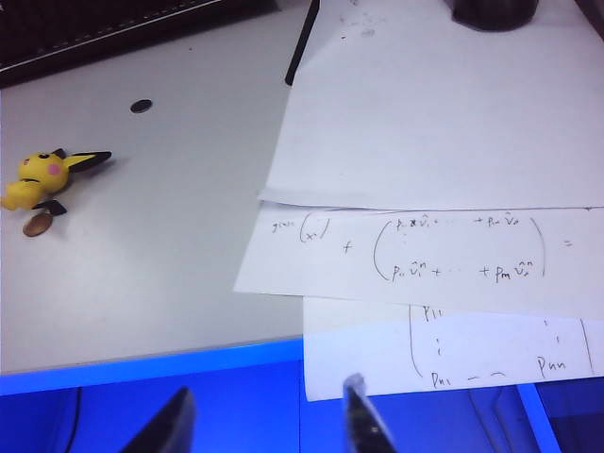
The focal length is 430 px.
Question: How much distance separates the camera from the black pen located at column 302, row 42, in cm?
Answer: 40cm

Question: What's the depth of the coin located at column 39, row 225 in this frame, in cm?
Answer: 30cm

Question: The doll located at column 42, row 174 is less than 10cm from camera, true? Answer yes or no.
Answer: no

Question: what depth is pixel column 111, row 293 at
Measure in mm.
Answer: 250mm

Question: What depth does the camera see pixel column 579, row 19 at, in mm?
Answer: 357mm

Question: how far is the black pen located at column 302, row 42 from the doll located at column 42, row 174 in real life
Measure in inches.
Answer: 10in

